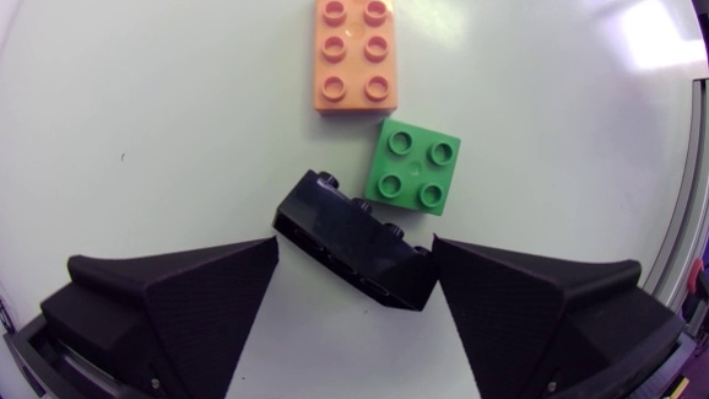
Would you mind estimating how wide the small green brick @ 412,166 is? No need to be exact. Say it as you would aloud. thirty-two millimetres
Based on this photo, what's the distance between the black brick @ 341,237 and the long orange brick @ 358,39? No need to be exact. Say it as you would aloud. seventy-four millimetres
